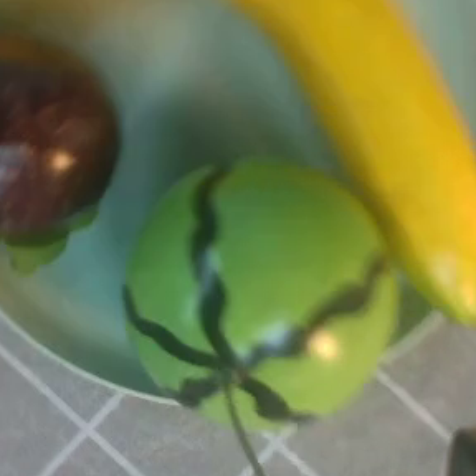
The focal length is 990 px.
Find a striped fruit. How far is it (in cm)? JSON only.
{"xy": [260, 293], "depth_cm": 23.1}
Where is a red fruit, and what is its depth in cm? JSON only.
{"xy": [5, 136], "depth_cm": 24.3}
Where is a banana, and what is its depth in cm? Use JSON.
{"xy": [351, 57], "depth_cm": 25.7}
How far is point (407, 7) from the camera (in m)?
0.284
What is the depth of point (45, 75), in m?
0.249
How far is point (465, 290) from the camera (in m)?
0.261
